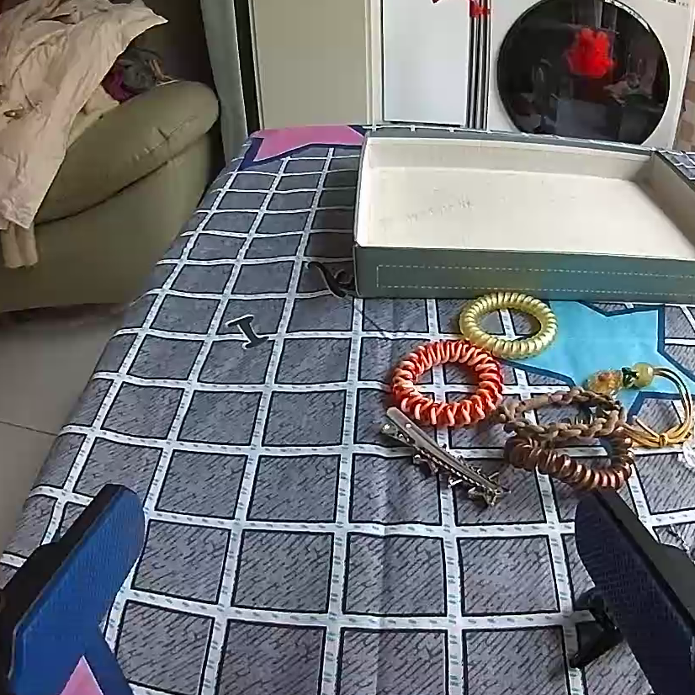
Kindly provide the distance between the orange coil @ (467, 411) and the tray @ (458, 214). Approximately 8.1in
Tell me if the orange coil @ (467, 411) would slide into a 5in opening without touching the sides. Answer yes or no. Yes
